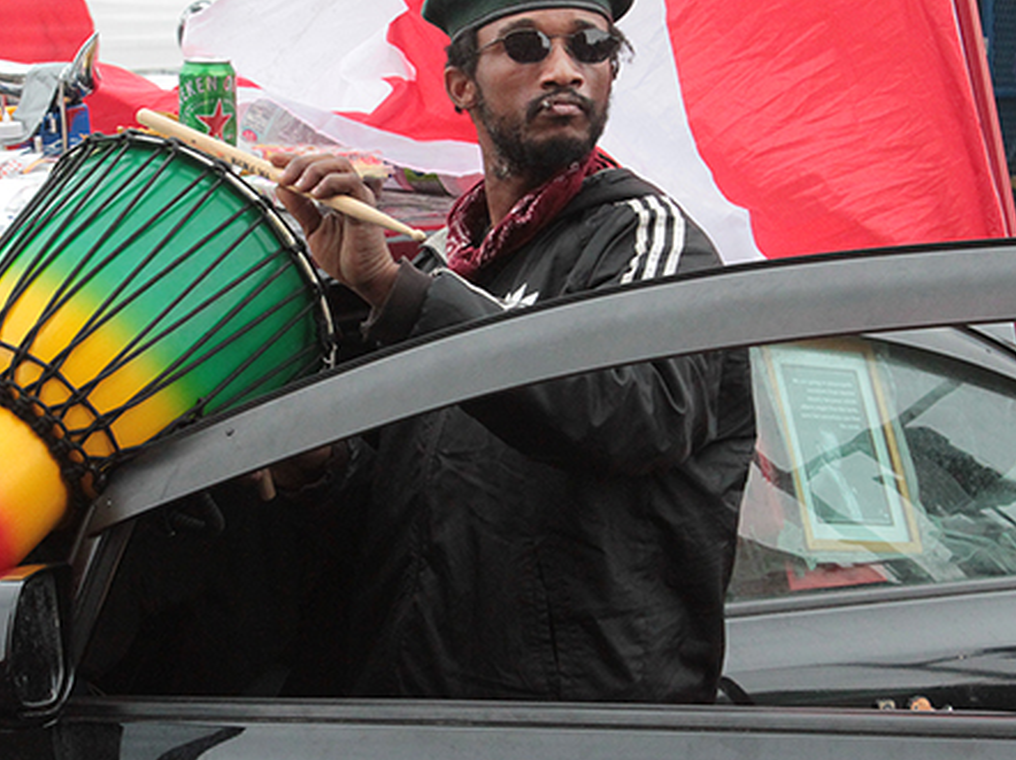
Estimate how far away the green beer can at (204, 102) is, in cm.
356.4
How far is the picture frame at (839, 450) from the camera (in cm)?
246.1
